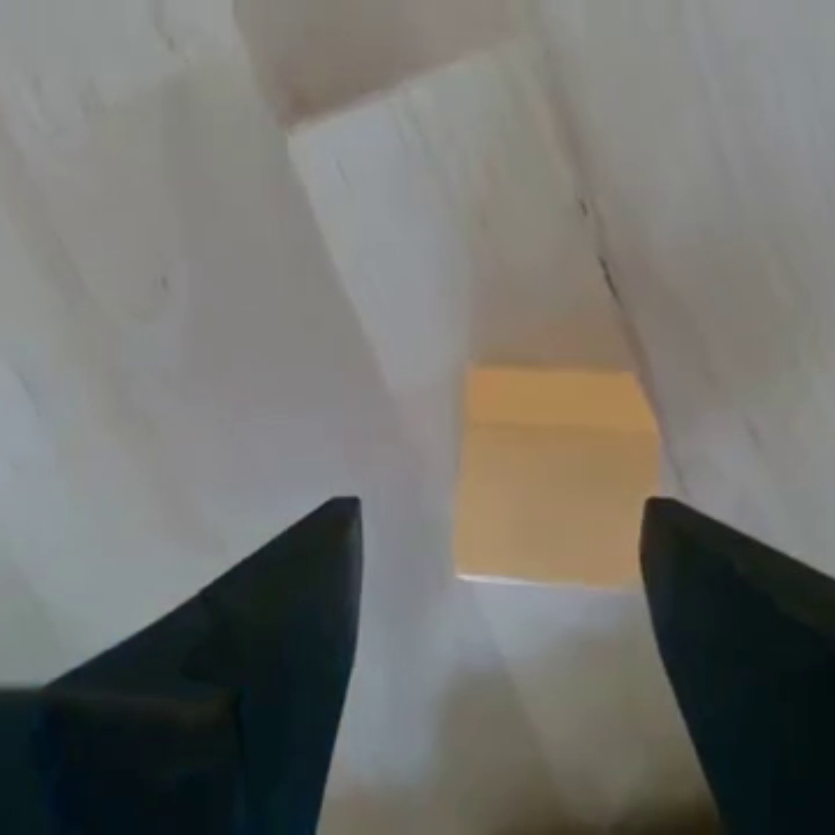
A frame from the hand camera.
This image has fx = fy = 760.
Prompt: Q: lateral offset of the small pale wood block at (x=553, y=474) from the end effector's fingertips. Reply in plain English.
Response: About 0.010 metres to the right, I think.

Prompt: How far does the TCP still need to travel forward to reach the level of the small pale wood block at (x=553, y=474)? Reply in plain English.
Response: Close to 0.023 metres.

